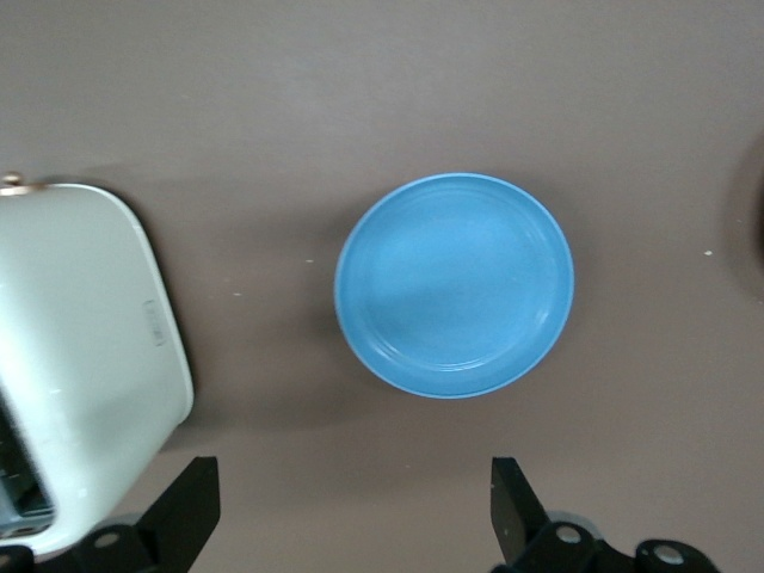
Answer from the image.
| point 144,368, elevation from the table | 74 millimeters |
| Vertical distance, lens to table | 389 millimeters |
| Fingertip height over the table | 253 millimeters |
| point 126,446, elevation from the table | 119 millimeters |
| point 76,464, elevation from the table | 157 millimeters |
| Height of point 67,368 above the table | 141 millimeters |
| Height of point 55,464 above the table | 161 millimeters |
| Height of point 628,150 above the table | 0 millimeters |
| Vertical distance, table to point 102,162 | 0 millimeters |
